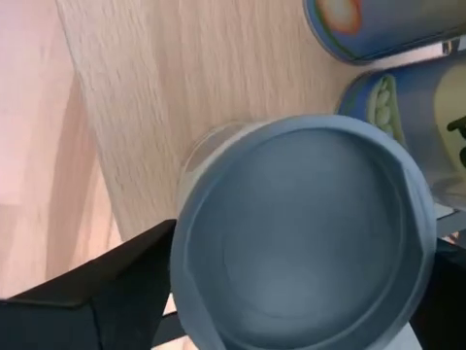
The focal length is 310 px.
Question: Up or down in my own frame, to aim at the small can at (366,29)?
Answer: up

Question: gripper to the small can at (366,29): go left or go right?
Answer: right

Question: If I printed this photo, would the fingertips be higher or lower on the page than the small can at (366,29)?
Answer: lower

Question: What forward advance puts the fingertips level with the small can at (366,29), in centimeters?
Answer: 5.6

